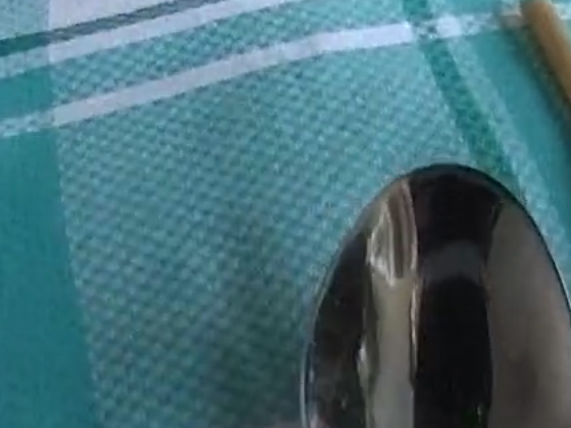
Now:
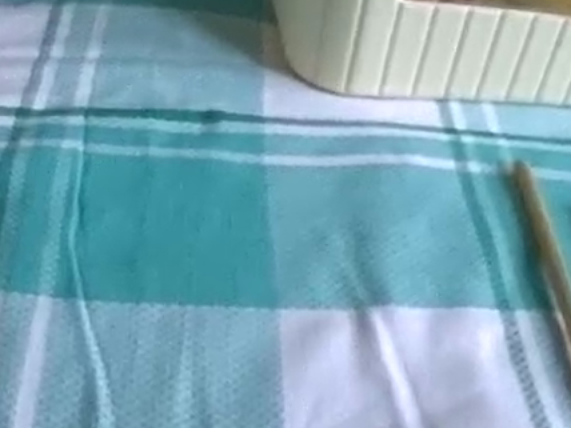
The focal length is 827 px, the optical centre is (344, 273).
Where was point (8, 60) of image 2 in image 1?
out of view
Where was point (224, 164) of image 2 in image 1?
out of view
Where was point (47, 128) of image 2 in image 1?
out of view
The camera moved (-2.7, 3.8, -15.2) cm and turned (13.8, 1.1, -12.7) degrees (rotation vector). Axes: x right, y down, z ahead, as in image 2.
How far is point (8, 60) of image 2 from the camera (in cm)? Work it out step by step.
Match in image 1: out of view, so can't triangulate
Estimated depth ≈ 32.7 cm
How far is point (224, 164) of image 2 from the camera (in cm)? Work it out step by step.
Match in image 1: out of view, so can't triangulate
Estimated depth ≈ 30.5 cm
